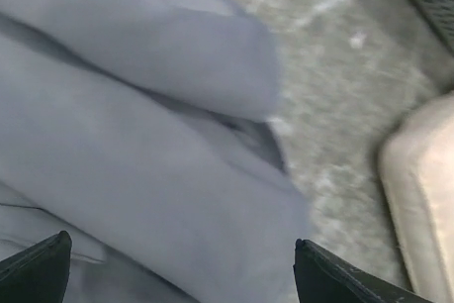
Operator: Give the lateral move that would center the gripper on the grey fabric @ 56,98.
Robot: left: 5.9 cm
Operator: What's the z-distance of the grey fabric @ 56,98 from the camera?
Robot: 17.5 cm
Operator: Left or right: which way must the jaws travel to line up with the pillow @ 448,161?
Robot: right
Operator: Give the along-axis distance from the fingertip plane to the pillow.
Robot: 14.1 cm
